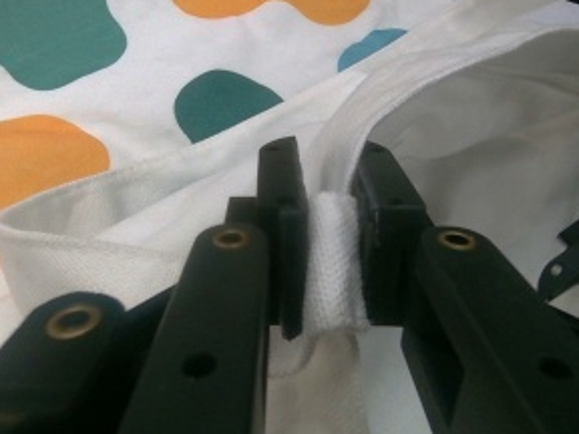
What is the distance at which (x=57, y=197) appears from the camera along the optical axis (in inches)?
6.56

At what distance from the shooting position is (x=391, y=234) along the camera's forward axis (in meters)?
0.08

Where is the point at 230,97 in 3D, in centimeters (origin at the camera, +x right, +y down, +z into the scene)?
(-3.0, -6.0, 21.9)

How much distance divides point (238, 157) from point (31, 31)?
0.419 ft

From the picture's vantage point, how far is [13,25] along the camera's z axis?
21.7 centimetres

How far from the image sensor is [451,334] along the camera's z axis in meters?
0.07

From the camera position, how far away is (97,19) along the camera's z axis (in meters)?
0.23

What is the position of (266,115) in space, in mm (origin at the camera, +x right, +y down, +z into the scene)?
(-11, -48, 207)

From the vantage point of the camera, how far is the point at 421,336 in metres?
0.08

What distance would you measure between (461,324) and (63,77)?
214mm

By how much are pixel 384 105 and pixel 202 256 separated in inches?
2.60

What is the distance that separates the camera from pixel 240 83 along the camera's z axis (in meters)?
0.23

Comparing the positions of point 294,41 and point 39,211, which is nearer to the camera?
point 39,211

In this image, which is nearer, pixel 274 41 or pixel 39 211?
pixel 39 211

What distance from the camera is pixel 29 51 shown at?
0.693 ft

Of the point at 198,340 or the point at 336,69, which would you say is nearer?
the point at 198,340

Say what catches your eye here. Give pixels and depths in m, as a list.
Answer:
- white woven strap (330, 278): 0.089 m
- printed cloth (15, 205): 0.160 m

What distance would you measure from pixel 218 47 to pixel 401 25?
118mm
